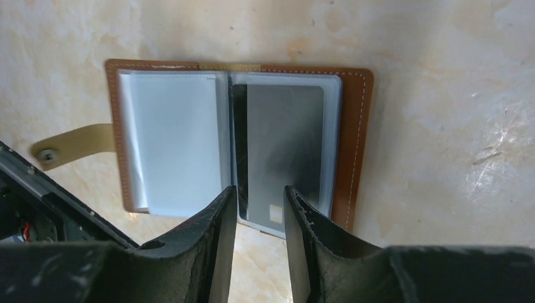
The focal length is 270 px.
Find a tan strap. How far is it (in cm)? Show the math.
Location: (86, 141)
Edge pixels: (69, 131), (76, 159)
Size in the image = √((76 − 69)² + (159 − 131)²) = 29 px
True size ≈ 1.9 cm
Distance from the camera = focal length × true size ÷ size in the image = 270 × 1.9 ÷ 29 = 17.7 cm
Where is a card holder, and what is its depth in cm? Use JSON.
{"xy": [156, 167], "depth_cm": 17.6}
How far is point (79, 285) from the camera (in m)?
0.03
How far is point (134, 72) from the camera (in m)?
0.16
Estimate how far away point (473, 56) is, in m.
0.11
